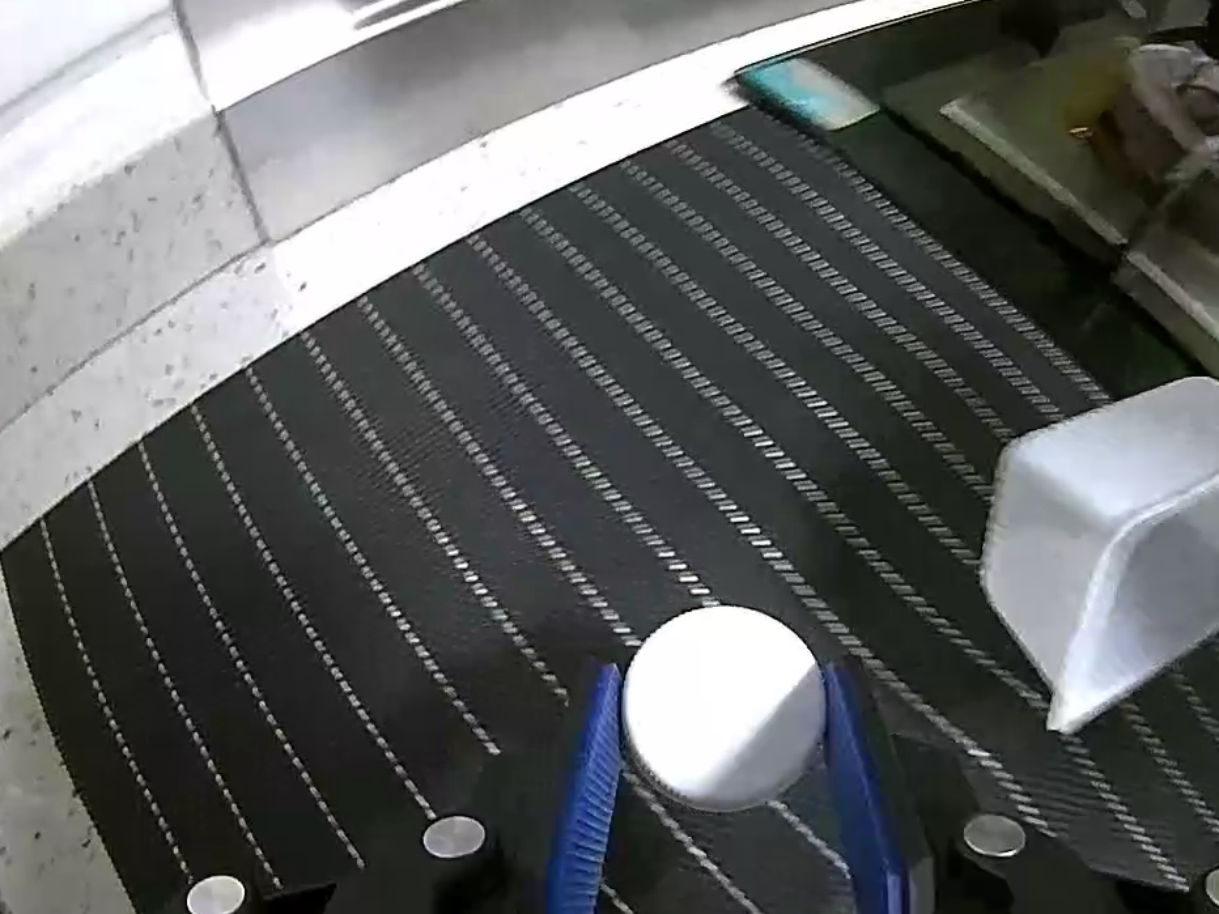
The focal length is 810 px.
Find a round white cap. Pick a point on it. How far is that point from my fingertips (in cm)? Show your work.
Where the fingertips would meet: pixel (720, 696), depth ≈ 13.1 cm
Round white cap: pixel (723, 691), depth ≈ 11.7 cm
Forward = object depth - fingertip depth = 11.7 - 13.1 = -1.4 cm
Right of the fingertips ≈ 0.1 cm
Down from the fingertips ≈ -0.4 cm
Distance = sqrt(forward^2 + right^2 + down^2) = sqrt((-1.4)^2 + 0.1^2 + (-0.4)^2) = 1.5 cm
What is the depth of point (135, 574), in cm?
17.2
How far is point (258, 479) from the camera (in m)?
0.190
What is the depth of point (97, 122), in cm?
15.9
